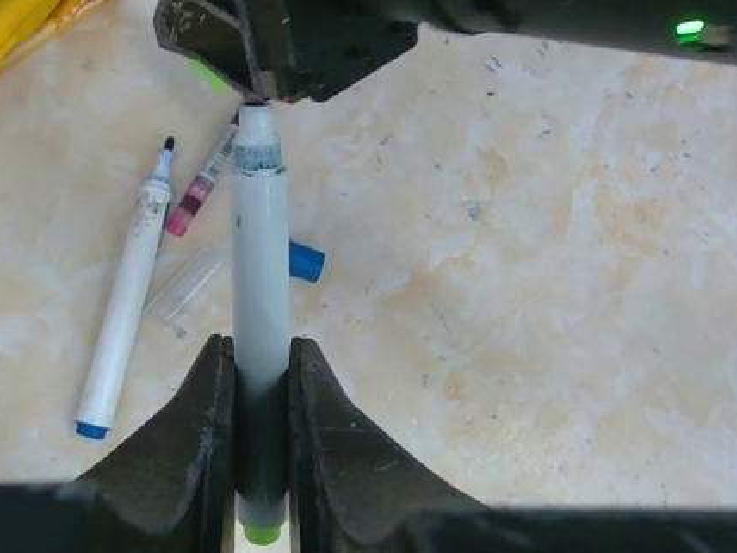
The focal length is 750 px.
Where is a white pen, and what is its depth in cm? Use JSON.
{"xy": [143, 236], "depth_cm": 33.3}
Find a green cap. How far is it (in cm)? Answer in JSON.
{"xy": [260, 536], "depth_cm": 12.8}
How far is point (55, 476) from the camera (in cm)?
31.9
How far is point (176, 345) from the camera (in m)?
0.335
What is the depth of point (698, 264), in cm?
37.4
